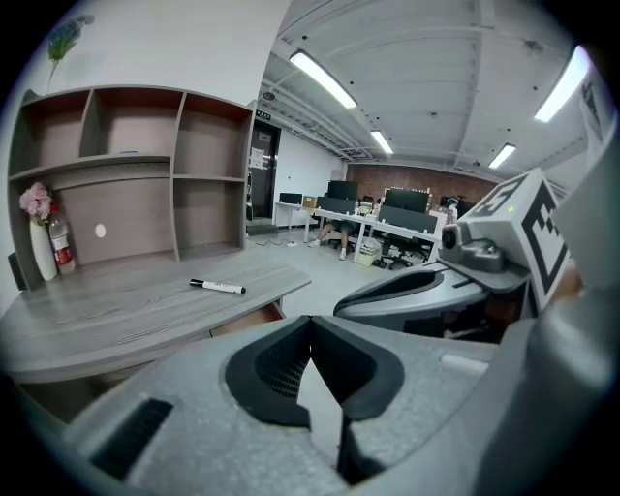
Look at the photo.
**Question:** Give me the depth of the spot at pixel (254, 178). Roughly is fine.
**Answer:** approximately 328 centimetres

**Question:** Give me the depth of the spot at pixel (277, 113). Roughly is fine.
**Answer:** approximately 272 centimetres

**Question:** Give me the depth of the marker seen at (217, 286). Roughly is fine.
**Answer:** approximately 31 centimetres

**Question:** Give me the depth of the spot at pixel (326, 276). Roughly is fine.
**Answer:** approximately 186 centimetres

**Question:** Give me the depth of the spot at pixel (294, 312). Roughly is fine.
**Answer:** approximately 119 centimetres

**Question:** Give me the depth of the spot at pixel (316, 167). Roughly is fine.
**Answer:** approximately 441 centimetres

